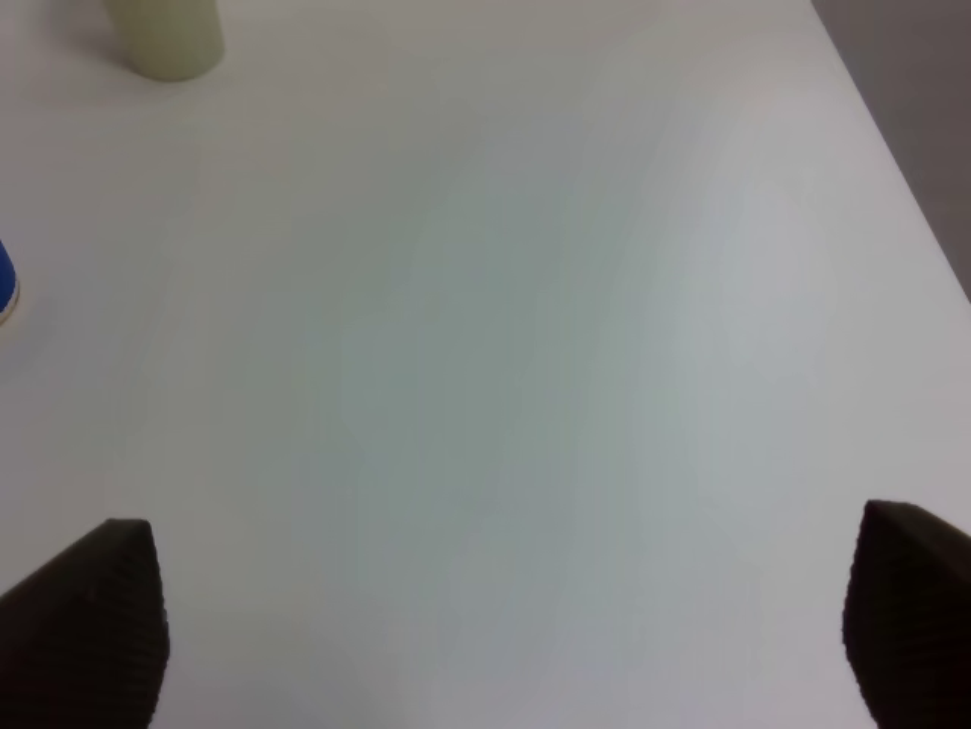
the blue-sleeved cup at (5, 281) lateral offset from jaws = 7.8 inches to the left
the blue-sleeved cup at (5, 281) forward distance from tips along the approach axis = 11.2 inches
